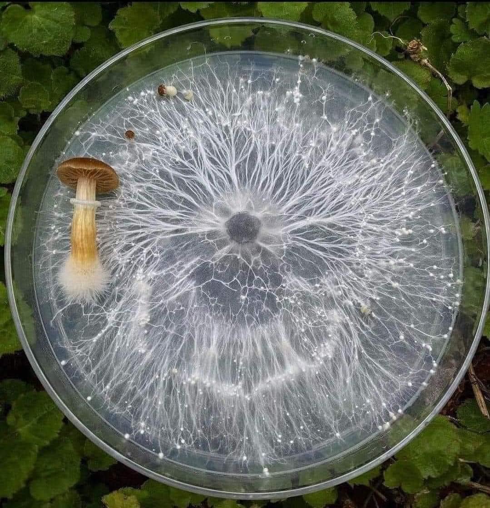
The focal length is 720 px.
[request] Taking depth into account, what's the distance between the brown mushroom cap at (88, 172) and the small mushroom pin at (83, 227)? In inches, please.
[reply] 0.4 inches
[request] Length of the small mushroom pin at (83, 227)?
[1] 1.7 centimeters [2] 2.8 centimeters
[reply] [2]
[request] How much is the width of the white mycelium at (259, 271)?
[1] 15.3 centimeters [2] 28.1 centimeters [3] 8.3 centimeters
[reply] [3]
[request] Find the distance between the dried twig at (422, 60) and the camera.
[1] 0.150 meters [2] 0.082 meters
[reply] [1]
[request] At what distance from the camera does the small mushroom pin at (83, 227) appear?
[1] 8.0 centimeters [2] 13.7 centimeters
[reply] [2]
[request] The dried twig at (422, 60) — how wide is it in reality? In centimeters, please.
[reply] 0.3 centimeters
